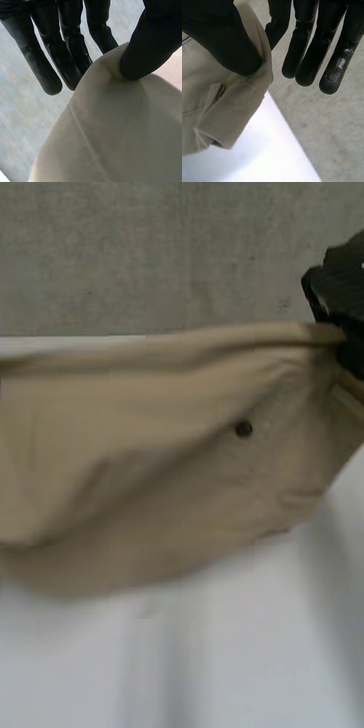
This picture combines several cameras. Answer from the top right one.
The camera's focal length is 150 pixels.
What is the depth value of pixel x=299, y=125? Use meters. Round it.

0.72 meters

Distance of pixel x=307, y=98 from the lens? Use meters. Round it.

0.70 meters

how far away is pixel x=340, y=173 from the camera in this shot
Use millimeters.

624 millimeters

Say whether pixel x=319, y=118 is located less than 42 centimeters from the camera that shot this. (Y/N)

N

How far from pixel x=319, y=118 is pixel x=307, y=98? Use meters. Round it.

0.11 meters

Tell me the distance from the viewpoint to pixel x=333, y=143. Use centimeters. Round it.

64 centimeters

